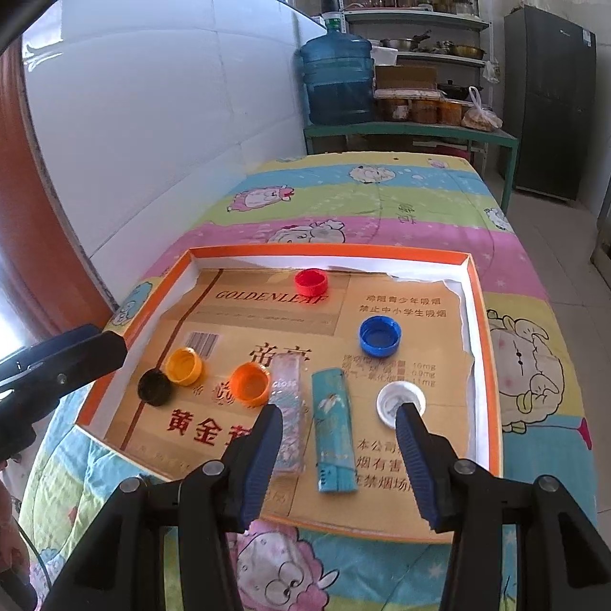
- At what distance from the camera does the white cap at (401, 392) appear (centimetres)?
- Approx. 18.4 centimetres
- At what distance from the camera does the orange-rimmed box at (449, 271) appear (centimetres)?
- Approx. 25.5 centimetres
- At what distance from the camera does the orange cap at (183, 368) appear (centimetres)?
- Approx. 21.4 centimetres
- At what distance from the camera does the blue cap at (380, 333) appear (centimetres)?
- Approx. 22.1 centimetres
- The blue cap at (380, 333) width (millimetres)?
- Approx. 30 millimetres
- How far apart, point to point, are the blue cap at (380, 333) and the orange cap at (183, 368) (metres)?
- Approx. 0.161 metres
